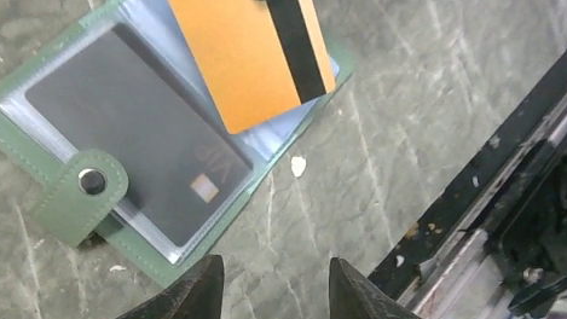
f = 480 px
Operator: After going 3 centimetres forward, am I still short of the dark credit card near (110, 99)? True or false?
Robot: True
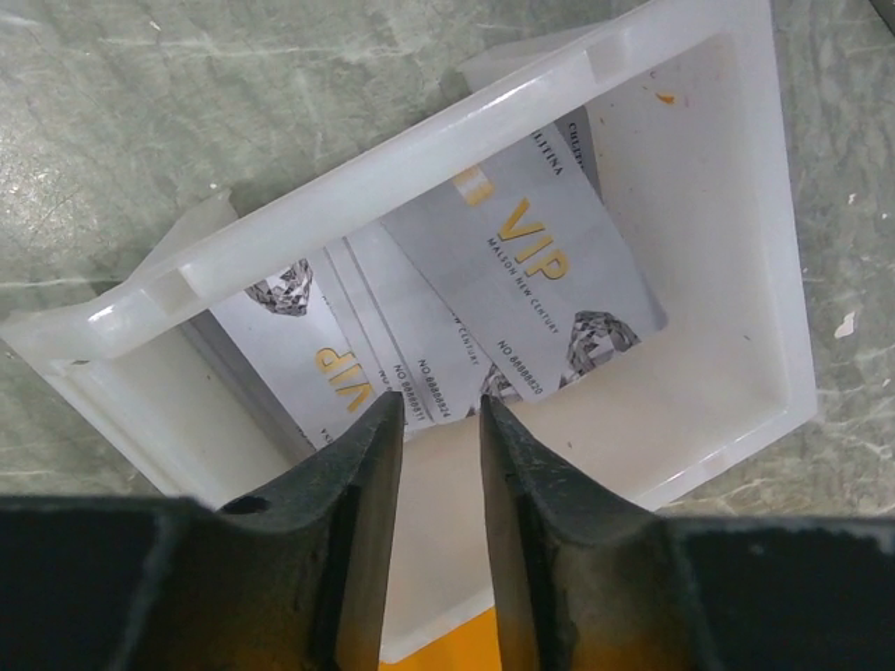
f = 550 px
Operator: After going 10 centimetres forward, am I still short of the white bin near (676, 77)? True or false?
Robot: False
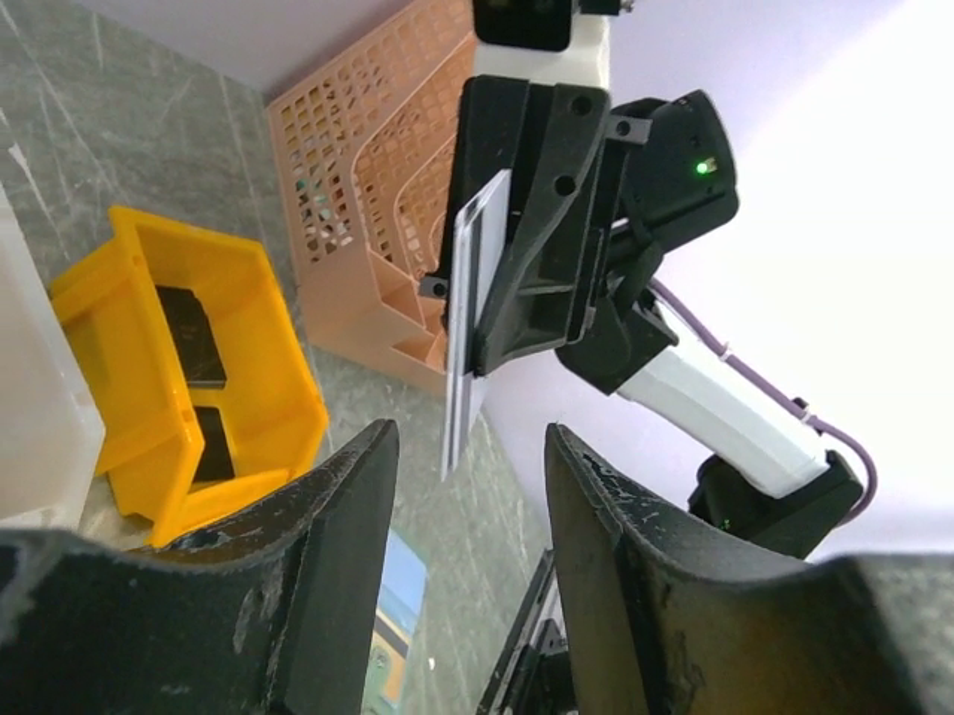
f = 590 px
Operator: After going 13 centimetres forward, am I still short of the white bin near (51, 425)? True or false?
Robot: False
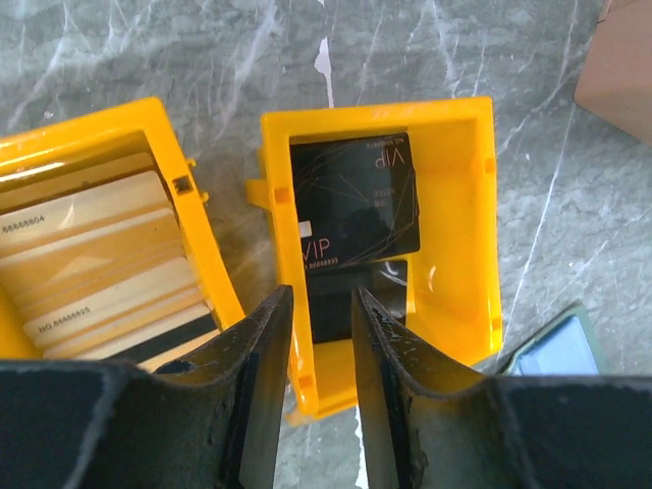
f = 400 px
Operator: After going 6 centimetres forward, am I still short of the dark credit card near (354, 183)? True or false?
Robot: True
